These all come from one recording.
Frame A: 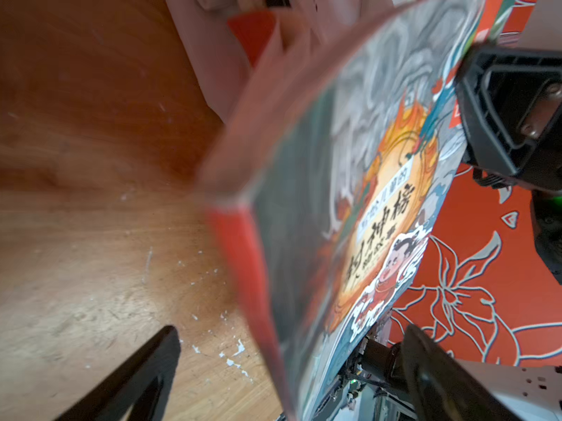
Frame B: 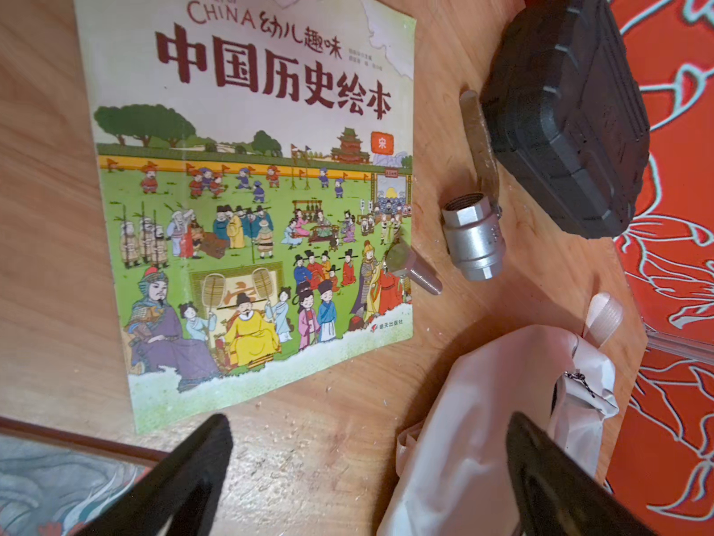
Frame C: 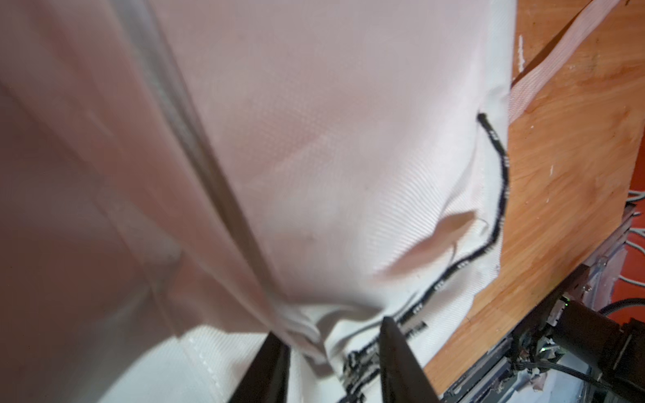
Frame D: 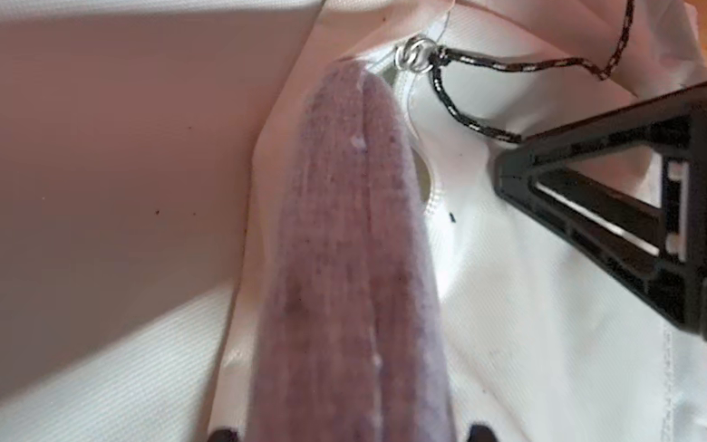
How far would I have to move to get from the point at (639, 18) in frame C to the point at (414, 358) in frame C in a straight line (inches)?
18.3 inches.
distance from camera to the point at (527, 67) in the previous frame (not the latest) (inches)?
8.1 inches.
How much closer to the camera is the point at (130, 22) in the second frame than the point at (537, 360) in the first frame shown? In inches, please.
17.8 inches.
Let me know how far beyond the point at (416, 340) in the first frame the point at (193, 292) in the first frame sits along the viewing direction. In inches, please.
3.8 inches.
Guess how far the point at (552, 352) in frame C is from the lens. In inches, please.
15.4 inches.
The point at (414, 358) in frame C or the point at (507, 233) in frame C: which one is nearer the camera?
The point at (414, 358) in frame C.
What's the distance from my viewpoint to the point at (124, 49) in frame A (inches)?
5.0 inches.
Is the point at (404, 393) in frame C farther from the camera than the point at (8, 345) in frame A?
No.
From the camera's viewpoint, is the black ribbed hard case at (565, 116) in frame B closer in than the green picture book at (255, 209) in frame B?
No.
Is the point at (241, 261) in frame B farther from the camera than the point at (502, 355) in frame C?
No.
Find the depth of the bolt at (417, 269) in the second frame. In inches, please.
9.5 inches.
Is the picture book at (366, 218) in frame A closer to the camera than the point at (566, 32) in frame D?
Yes.
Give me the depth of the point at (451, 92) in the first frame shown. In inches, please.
4.3 inches.
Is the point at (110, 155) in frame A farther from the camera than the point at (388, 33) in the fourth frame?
No.
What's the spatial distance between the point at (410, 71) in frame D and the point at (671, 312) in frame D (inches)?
4.1 inches.
